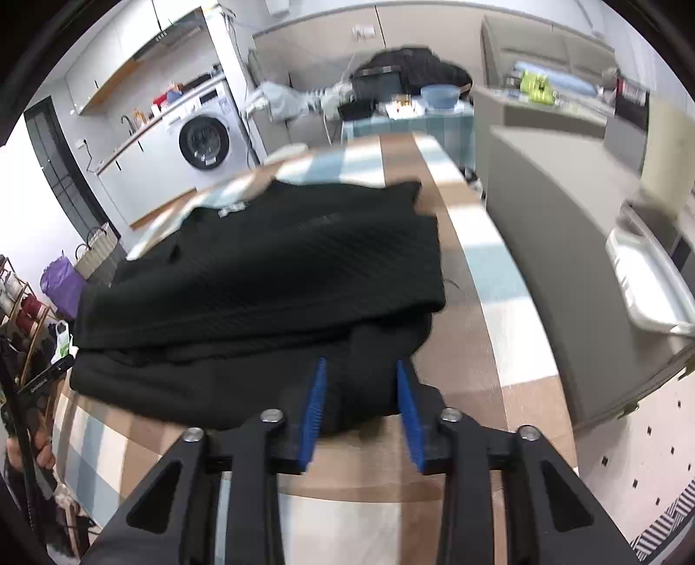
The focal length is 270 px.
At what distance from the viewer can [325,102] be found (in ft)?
4.240

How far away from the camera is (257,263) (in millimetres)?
174

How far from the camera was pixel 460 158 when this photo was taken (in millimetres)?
1018

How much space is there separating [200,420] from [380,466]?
0.442 ft

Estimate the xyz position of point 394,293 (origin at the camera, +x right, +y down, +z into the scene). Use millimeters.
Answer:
(23, -5, 165)

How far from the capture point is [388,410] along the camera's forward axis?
0.134m

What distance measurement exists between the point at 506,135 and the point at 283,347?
1.246ft

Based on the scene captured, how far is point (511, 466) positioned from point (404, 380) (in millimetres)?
56

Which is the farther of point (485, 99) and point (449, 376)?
point (485, 99)

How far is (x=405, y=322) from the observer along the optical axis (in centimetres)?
17.2

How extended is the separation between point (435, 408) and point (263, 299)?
144mm

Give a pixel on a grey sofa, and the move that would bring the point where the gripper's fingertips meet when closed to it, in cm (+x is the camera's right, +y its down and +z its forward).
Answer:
(564, 244), offset (20.0, -9.2, 6.8)

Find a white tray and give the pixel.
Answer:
[651,283]

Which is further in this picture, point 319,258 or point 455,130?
point 455,130

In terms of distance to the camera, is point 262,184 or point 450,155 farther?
point 450,155

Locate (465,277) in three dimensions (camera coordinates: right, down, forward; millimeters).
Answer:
(89, -19, 208)

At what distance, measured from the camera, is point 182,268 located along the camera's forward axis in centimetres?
18.5

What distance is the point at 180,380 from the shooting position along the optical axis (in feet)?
0.590

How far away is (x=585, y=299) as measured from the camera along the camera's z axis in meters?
0.175
